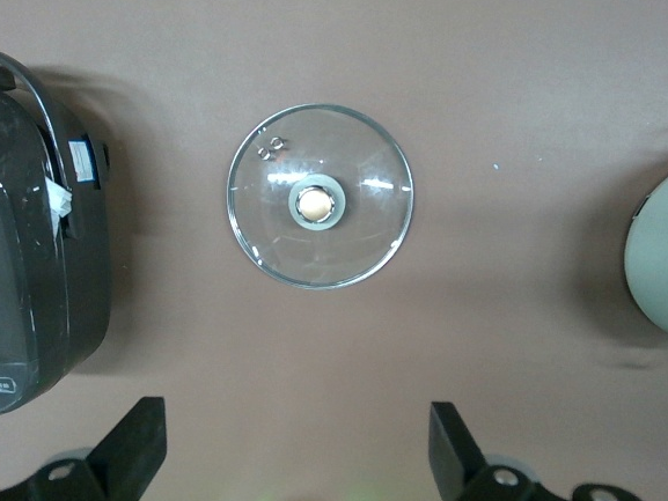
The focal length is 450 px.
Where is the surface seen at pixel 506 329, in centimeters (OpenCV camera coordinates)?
(23.9, 10.9, 62.3)

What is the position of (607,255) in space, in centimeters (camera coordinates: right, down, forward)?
(36.3, 0.6, 59.8)

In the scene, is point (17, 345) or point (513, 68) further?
point (513, 68)

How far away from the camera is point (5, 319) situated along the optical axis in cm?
42.3

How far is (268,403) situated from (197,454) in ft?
0.469

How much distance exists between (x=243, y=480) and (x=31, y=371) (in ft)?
1.213

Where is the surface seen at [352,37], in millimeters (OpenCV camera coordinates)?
(22, -260, 548)

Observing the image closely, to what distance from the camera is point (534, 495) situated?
0.100 metres

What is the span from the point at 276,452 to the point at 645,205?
1.989 ft

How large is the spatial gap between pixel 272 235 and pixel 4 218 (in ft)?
0.973

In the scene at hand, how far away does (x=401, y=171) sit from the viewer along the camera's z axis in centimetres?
58.0

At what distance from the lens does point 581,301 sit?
0.612 m

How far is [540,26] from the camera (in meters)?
0.542

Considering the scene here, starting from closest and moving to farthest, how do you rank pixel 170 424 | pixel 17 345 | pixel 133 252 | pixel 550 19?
pixel 17 345 < pixel 550 19 < pixel 133 252 < pixel 170 424

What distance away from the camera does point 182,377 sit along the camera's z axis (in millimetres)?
648

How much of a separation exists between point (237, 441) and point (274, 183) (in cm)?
39.0

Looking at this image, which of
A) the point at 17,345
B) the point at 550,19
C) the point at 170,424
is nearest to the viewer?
the point at 17,345

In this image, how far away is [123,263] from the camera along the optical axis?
61.3 cm

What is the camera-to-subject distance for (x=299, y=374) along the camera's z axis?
2.108 ft

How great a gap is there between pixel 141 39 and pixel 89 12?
70 millimetres

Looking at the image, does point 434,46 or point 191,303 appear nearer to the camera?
point 434,46

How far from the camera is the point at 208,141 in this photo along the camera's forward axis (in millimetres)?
577

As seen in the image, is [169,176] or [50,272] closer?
[50,272]
